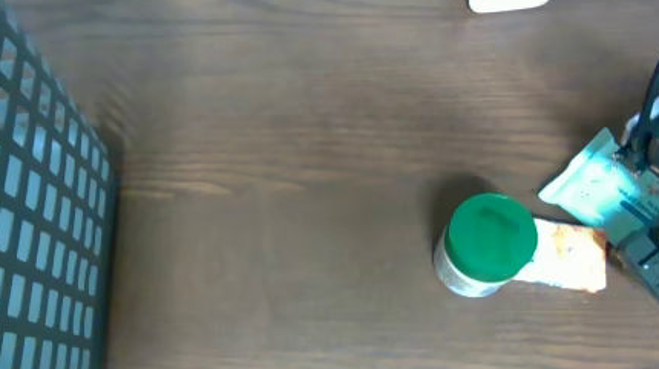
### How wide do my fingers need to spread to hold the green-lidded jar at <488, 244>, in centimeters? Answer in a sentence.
In reality, the green-lidded jar at <488, 244> is 6.2 centimeters wide.

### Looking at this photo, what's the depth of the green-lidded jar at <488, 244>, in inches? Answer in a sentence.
Measured from the camera, the green-lidded jar at <488, 244> is 14.5 inches away.

